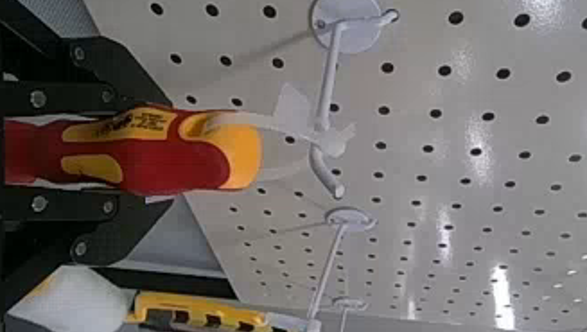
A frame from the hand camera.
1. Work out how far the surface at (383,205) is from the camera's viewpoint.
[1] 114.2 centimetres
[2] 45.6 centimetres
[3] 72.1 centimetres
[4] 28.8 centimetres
4
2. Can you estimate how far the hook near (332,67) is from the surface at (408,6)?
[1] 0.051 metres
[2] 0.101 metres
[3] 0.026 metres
1
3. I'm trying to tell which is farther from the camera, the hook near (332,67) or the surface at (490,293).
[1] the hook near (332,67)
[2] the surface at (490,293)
2
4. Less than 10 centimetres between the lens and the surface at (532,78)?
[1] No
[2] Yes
1
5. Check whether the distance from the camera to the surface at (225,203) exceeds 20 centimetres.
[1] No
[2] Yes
2
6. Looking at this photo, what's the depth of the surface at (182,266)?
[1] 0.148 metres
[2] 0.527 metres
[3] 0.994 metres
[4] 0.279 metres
2
